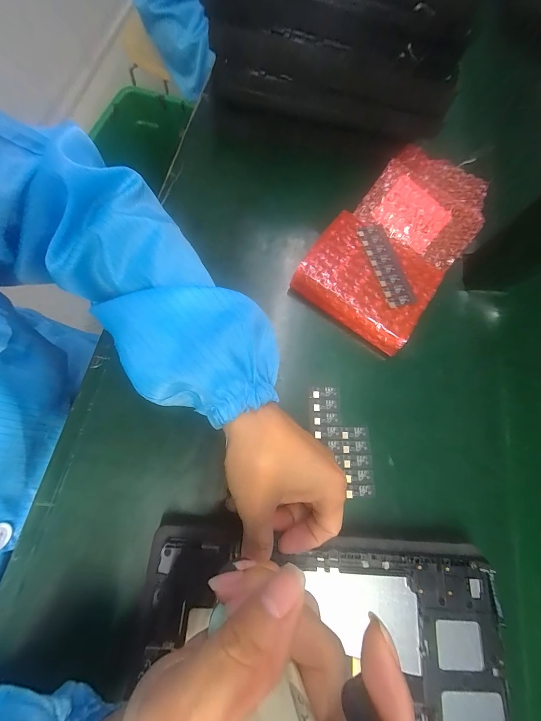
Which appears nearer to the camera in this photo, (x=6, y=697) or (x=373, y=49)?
(x=6, y=697)

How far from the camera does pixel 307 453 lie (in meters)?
0.183

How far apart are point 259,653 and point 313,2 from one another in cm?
42.8

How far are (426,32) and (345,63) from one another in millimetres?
72

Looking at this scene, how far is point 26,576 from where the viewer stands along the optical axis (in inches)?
8.05

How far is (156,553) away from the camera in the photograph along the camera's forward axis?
7.64 inches

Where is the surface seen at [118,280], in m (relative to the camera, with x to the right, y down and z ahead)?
(-0.110, -0.058, 0.205)

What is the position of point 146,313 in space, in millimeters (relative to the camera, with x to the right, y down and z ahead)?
(-81, -31, 185)

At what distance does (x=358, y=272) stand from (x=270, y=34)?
0.773 feet

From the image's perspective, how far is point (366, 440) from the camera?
0.844ft

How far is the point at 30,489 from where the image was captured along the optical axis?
0.253 m

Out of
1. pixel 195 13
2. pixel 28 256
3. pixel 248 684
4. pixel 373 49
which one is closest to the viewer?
pixel 248 684

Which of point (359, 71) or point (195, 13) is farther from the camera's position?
point (195, 13)

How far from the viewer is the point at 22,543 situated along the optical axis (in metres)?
0.209

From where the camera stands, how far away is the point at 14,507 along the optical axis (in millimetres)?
241

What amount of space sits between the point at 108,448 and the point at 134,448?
0.020 m

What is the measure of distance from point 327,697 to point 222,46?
0.452 meters

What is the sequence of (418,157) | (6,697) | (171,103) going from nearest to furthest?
(6,697), (418,157), (171,103)

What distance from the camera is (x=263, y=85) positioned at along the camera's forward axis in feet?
0.962

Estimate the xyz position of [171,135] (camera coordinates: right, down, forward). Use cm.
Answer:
(-21.8, -49.4, 62.3)

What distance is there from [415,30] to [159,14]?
0.812 meters

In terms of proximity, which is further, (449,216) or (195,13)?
(195,13)

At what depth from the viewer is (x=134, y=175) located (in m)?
0.221
